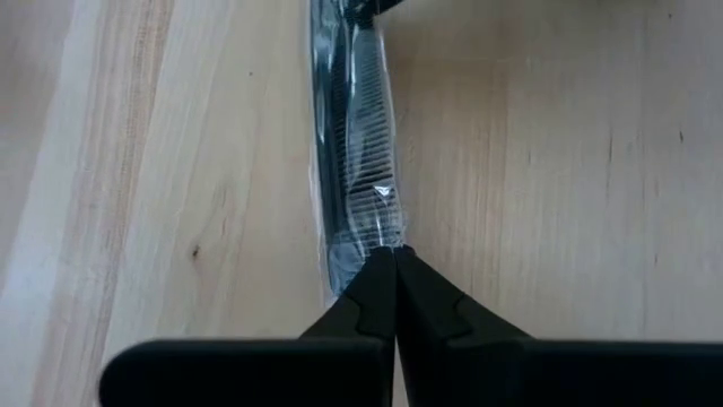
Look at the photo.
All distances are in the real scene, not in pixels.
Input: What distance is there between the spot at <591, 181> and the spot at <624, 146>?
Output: 18 millimetres
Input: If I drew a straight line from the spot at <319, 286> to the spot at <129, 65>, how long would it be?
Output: 122 millimetres
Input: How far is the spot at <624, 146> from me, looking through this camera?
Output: 129 millimetres
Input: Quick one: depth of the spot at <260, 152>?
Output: 141 millimetres
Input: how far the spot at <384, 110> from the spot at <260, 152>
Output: 50 millimetres
